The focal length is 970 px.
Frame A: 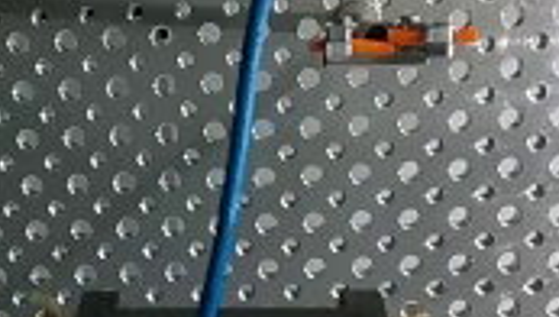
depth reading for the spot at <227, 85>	402 millimeters
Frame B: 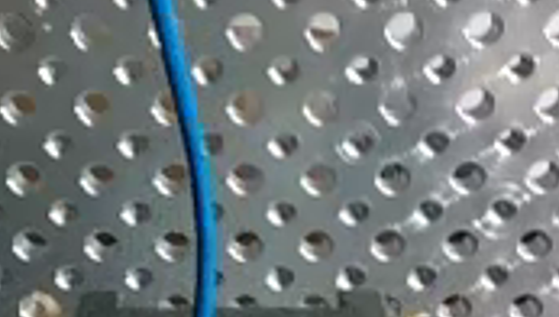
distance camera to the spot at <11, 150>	258 millimeters
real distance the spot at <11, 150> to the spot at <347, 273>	100 millimeters
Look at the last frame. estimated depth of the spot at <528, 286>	279 millimeters
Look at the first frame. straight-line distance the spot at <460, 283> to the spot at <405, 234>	31 millimeters
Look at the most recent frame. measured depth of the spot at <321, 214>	269 millimeters
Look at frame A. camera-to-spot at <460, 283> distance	413 millimeters
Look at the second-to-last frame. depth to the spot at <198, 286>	415 millimeters
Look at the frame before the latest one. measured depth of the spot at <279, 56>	402 millimeters
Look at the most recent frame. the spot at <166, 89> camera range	255 millimeters
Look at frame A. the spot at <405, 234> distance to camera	410 millimeters
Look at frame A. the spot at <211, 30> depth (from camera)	398 millimeters
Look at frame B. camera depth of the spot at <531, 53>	258 millimeters
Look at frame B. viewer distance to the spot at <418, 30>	256 millimeters
